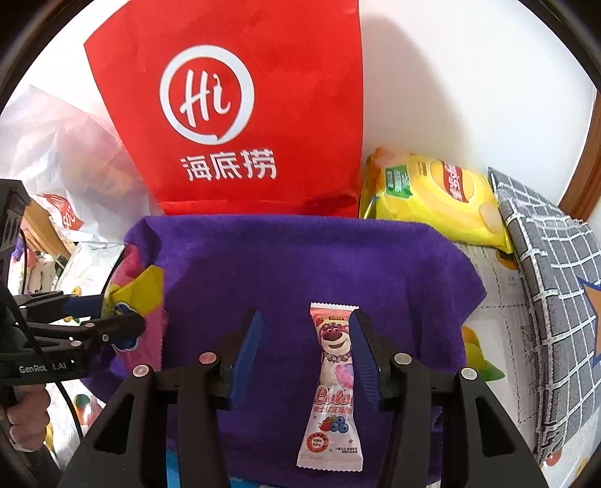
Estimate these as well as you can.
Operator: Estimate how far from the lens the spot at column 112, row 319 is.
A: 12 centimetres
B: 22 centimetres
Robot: A
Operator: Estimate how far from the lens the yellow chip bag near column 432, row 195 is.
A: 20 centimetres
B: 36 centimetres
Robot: A
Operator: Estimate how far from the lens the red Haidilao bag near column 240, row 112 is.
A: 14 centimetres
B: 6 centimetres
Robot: A
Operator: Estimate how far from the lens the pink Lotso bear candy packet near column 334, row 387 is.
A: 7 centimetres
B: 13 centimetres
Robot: B
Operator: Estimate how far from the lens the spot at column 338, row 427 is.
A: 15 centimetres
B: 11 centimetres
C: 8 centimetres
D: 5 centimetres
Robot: B
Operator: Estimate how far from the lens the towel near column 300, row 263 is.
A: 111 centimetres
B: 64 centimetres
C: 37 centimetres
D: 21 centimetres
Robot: D
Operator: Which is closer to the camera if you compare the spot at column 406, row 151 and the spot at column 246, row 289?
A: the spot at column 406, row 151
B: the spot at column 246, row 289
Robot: B
